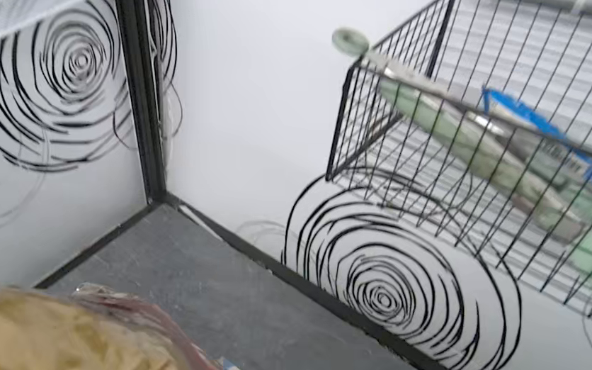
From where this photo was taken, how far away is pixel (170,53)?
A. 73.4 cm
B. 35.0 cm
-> A.
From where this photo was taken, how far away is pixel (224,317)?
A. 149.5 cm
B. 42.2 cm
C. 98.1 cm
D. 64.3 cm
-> D.
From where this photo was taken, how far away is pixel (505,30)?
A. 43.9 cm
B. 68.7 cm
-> A.
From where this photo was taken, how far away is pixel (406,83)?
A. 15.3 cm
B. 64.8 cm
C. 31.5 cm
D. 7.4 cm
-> C.
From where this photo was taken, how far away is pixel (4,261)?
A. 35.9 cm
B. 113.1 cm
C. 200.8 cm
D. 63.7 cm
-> D.
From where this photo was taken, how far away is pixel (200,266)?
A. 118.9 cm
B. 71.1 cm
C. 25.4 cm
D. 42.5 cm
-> B.
